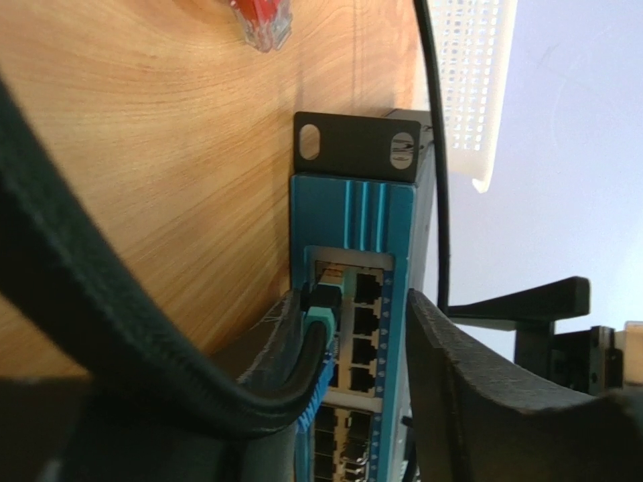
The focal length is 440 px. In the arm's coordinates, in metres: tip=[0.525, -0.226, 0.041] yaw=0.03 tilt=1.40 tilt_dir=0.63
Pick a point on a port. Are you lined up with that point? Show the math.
Port: pixel (364, 315)
Where the gripper would land if lowered vertically: (339, 298)
Error right in the image: about 0.007 m
Error up in the image: about -0.009 m
Image right, in the arm's axes = (cos(yaw), sin(yaw)) = (cos(0.03), sin(0.03)) = (1.000, 0.030)
Image up, in the arm's axes = (-sin(yaw), cos(yaw)) = (-0.030, 1.000)
Move = error right * image right + error up * image up = 0.007 * (1.000, 0.030) + (-0.009) * (-0.030, 1.000) = (0.007, -0.009) m
Target = tip + move = (0.525, -0.226) + (0.007, -0.009) = (0.532, -0.235) m
Distance to move = sqrt(0.007^2 + (-0.009)^2) = 0.011 m
Lined up (within 0.02 m)? 0.011 < 0.02, so yes
